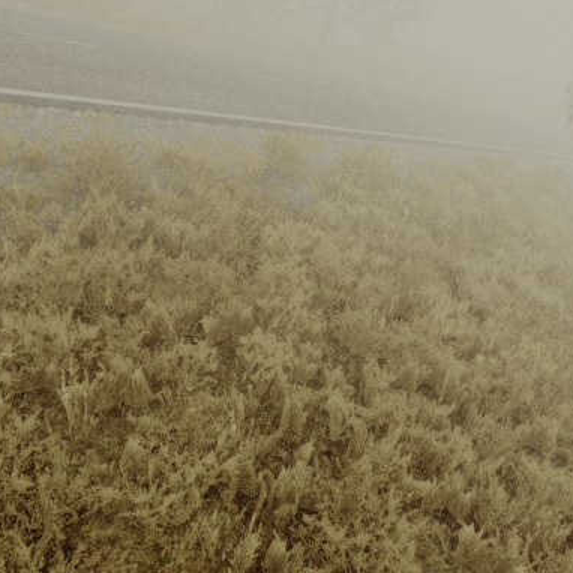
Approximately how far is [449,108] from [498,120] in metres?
3.04

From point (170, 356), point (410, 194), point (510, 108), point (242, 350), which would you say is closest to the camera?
point (170, 356)

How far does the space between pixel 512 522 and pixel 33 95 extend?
851 centimetres

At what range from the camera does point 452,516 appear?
364cm

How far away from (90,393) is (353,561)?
2059 millimetres

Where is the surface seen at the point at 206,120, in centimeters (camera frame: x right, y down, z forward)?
(-152, -326, 934)

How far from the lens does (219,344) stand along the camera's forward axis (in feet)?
15.2

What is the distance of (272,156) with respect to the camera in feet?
24.9

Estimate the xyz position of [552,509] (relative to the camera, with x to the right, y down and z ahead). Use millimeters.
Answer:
(1866, 1540, 3293)

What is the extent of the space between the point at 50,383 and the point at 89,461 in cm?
69

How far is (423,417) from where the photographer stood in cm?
411

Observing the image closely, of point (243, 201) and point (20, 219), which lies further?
point (243, 201)

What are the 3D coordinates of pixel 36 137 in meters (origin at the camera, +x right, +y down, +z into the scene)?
(-3.30, -2.05, 6.82)

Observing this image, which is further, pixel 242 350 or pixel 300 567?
pixel 242 350

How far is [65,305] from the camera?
4.29 meters

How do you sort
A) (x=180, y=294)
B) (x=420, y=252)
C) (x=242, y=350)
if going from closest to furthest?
(x=242, y=350)
(x=180, y=294)
(x=420, y=252)

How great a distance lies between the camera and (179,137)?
8.40m

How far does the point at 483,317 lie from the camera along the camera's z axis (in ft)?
20.2

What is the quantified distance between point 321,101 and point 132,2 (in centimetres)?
1001

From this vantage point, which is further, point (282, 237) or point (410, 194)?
point (410, 194)

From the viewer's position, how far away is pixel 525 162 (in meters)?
15.0
